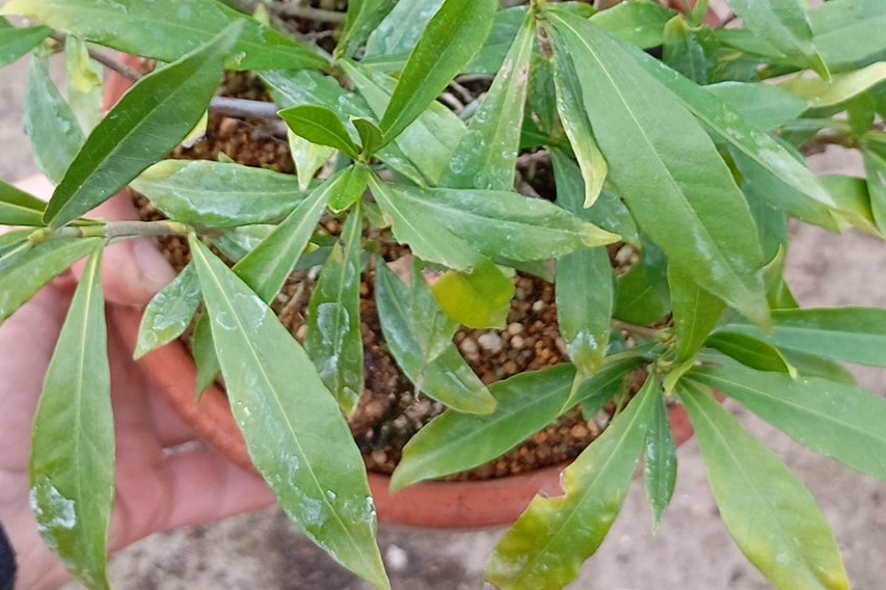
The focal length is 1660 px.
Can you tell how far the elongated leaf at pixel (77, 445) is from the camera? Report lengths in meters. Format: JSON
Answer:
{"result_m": 0.389}
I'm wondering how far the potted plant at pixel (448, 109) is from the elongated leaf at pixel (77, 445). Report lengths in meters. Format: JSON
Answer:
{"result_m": 0.124}
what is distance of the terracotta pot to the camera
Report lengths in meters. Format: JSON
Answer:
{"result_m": 0.525}
